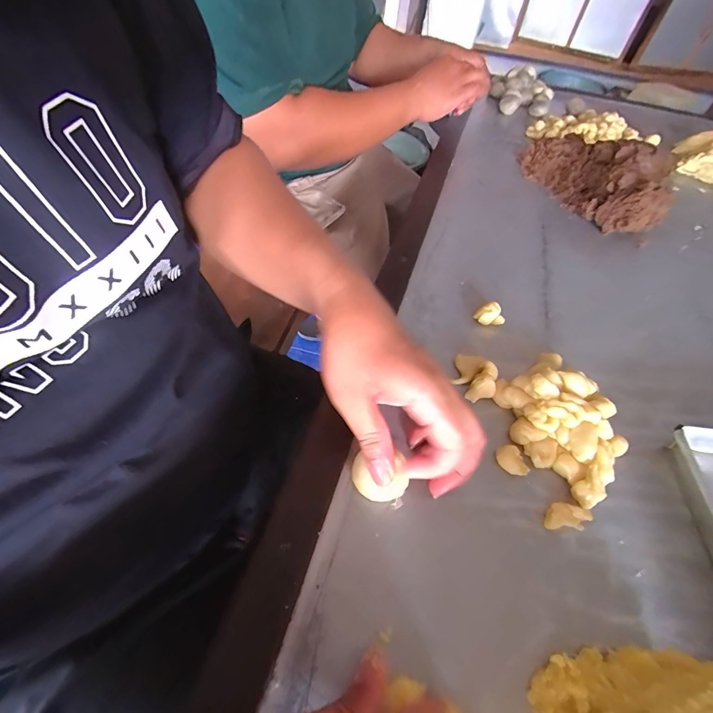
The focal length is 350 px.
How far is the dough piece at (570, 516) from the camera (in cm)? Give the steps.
Edge pixels: (544, 516), (592, 516)
True size: about 3.4 cm
Size in the image = 592 - 544 = 48 px
Depth = focal length * true size / size in the image = 350 * 3.4 / 48 = 24.8 cm
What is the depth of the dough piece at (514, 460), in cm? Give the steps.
Edge pixels: (505, 444), (522, 476)
True size: about 2.8 cm
Size in the image = sqrt((522 - 505)^2 + (476 - 444)^2) = 36 px
Depth = focal length * true size / size in the image = 350 * 2.8 / 36 = 27.2 cm
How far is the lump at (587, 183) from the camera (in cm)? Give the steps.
Edge pixels: (524, 176), (671, 189)
True size: about 23.3 cm
Size in the image = sqrt((671 - 524)^2 + (189 - 176)^2) = 148 px
Depth = focal length * true size / size in the image = 350 * 23.3 / 148 = 55.1 cm
